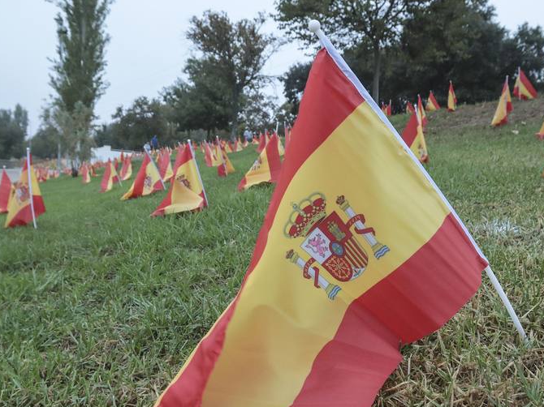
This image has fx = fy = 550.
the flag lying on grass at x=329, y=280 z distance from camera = 54.1 centimeters
